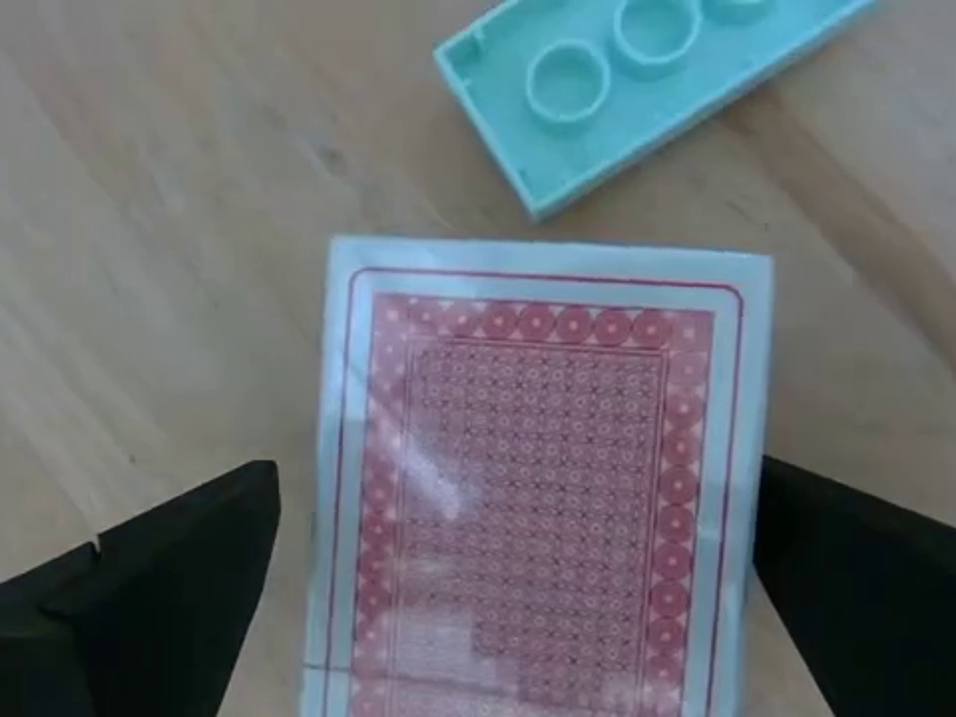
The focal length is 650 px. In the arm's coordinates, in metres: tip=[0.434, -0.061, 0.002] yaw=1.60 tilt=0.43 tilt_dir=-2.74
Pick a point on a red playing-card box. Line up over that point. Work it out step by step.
Red playing-card box: at (546, 367)
Spot straight below the gripper: (503, 478)
Offset right in the image ≈ 0.009 m
Offset up in the image ≈ 0.018 m
Image right, in the arm's axes = (cos(yaw), sin(yaw)) = (cos(1.60), sin(1.60)) = (-0.029, 1.000)
Image up, in the arm's axes = (-sin(yaw), cos(yaw)) = (-1.000, -0.029)
Move = offset right × image right + offset up × image up = 0.009 × (-0.029, 1.000) + 0.018 × (-1.000, -0.029) = (-0.018, 0.008) m
New position = tip + move = (0.434, -0.061) + (-0.018, 0.008) = (0.416, -0.053) m
Length of the move = √((-0.018)² + 0.008²) = 0.01970 m
Lined up to begin with (within 0.02 m)? 0.01970 < 0.02, so yes
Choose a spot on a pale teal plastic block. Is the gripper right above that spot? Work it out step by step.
Pale teal plastic block: at (586, 78)
Spot straight below the gripper: (503, 478)
Offset right in the image ≈ 0.015 m
Offset up in the image ≈ 0.063 m
Image right, in the arm's axes = (cos(yaw), sin(yaw)) = (cos(1.60), sin(1.60)) = (-0.029, 1.000)
Image up, in the arm's axes = (-sin(yaw), cos(yaw)) = (-1.000, -0.029)
Move = offset right × image right + offset up × image up = 0.015 × (-0.029, 1.000) + 0.063 × (-1.000, -0.029) = (-0.063, 0.013) m
New position = tip + move = (0.434, -0.061) + (-0.063, 0.013) = (0.371, -0.048) m
Length of the move = √((-0.063)² + 0.013²) = 0.064 m
Lined up (within 0.02 m)? 0.064 ≥ 0.02, so no
